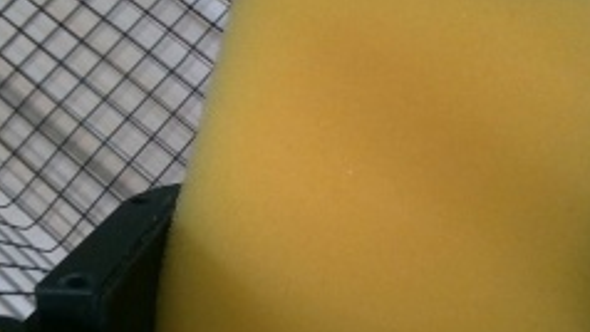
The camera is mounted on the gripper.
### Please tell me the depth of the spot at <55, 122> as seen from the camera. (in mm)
The spot at <55, 122> sits about 221 mm away.

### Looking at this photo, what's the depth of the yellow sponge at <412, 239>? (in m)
0.077 m or so.

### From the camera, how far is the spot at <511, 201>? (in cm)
The camera is 7.6 cm from the spot at <511, 201>.

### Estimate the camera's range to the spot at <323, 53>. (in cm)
8.2 cm.

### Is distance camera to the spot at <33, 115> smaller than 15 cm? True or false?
False

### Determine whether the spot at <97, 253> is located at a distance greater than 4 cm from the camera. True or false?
True

